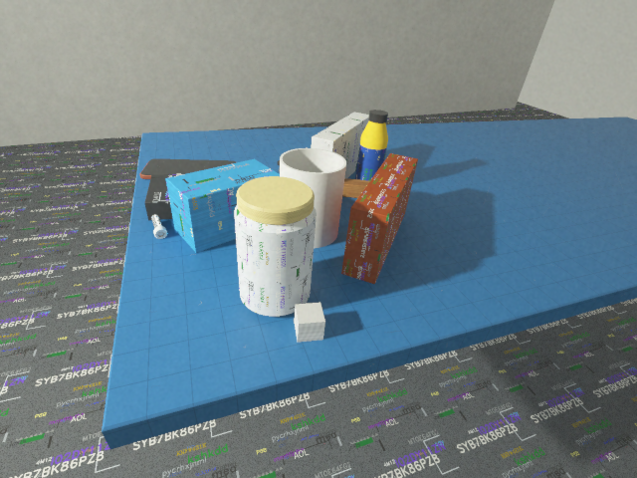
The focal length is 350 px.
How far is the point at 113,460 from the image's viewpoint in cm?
88.3

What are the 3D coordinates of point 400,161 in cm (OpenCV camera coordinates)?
(11.5, -10.8, 49.2)

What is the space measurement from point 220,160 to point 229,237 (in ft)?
0.845

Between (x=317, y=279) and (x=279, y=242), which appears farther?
(x=317, y=279)

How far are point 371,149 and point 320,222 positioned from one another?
19.5 centimetres

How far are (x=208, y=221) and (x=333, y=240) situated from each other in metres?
0.165

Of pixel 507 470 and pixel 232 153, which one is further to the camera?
pixel 507 470

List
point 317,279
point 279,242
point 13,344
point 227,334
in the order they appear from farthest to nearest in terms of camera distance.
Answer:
point 13,344 → point 317,279 → point 227,334 → point 279,242

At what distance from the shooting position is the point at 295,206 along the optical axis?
29.6cm

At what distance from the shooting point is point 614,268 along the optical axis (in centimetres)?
47.7

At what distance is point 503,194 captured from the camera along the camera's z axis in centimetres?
64.9

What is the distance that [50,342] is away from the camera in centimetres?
115.6

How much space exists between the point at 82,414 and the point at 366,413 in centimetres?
79.6

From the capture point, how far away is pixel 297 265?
1.068ft

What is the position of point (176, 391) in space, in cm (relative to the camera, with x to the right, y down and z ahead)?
(-11.5, 12.4, 28.5)

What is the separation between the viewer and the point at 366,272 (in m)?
0.408

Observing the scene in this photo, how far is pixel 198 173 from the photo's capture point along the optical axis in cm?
45.0
